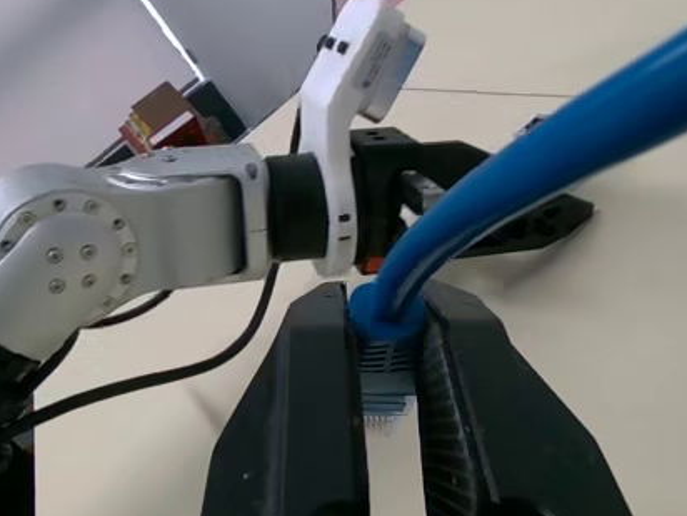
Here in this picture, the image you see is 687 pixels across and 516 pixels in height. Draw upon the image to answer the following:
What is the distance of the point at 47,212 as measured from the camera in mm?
224

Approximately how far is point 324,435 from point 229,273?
0.21 meters

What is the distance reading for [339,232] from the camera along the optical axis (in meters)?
0.26

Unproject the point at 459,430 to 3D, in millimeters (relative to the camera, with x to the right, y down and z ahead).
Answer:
(11, 17, 66)

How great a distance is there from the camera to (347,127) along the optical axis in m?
0.26

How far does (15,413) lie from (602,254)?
250 millimetres

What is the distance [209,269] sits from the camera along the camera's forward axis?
266 millimetres

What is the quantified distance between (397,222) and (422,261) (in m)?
0.21

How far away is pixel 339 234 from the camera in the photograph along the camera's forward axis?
26.5 cm

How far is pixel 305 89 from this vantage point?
0.882 ft

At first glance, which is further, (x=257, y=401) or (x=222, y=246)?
(x=222, y=246)

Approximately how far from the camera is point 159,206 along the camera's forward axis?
9.68 inches

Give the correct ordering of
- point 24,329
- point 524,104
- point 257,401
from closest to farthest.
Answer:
1. point 257,401
2. point 24,329
3. point 524,104

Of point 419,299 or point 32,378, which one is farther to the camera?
point 32,378

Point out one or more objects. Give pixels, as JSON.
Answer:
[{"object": "blue cable", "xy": [586, 111]}]

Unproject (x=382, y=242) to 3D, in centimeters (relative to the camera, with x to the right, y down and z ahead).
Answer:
(1.7, -0.6, 28.4)

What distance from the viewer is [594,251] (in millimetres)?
278
